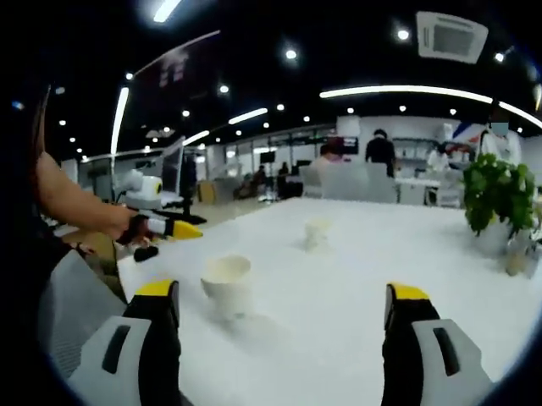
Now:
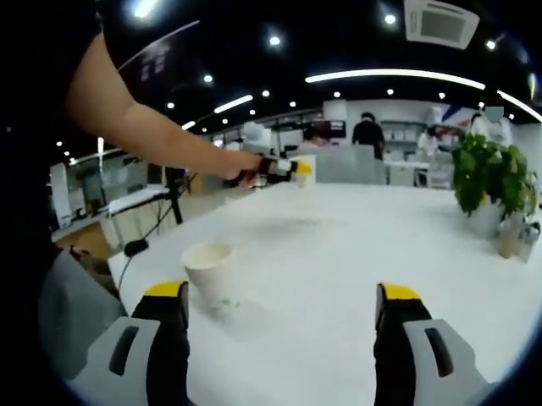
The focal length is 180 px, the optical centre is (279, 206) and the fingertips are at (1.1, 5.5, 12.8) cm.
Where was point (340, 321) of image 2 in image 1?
[349, 337]
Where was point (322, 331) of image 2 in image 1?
[331, 347]
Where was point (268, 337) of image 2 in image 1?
[280, 351]
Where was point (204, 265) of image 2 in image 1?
[222, 279]
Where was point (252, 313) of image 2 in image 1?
[264, 327]
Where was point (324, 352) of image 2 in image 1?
[332, 366]
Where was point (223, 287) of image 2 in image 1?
[239, 303]
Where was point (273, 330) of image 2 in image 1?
[284, 344]
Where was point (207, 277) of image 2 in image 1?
[224, 291]
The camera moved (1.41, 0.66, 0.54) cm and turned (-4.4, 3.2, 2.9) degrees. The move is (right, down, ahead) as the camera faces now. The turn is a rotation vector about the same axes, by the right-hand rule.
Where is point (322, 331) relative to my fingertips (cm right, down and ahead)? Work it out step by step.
Match in image 1: (331, 347)
Lens distortion: too large to triangulate
Estimated depth ≈ 19.4 cm
Right of the camera ≈ 5.7 cm
Down from the camera ≈ 17.0 cm
Offset = (right, down, depth) − fingertips = (5.7, 17.0, 19.4) − (1.1, 5.5, 12.8) = (4.6, 11.5, 6.6) cm
Would the fingertips close on that exact spot? no
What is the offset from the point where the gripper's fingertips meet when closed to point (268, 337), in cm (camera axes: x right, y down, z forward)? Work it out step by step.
Match in image 1: (280, 351)
Lens distortion: too large to triangulate
Estimated depth ≈ 19.4 cm
Right of the camera ≈ -1.4 cm
Down from the camera ≈ 17.7 cm
Offset = (right, down, depth) − fingertips = (-1.4, 17.7, 19.4) − (1.1, 5.5, 12.8) = (-2.5, 12.2, 6.6) cm
Would the fingertips close on that exact spot? no
